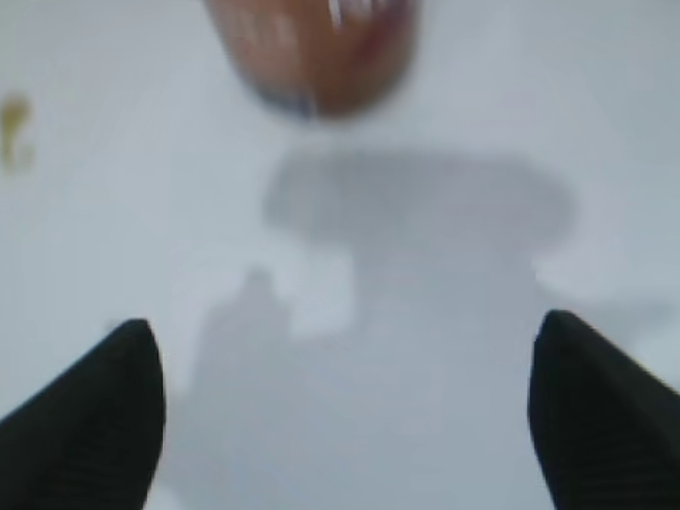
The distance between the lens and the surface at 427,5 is 23.6 centimeters.
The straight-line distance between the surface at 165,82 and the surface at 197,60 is 1.3 centimeters.
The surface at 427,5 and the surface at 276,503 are 16.6 centimeters apart.
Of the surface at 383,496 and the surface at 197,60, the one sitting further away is the surface at 197,60.
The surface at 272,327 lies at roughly 18.3 centimeters from the camera.
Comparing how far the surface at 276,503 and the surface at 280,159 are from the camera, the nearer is the surface at 276,503.
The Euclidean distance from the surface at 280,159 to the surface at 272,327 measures 5.5 centimeters.
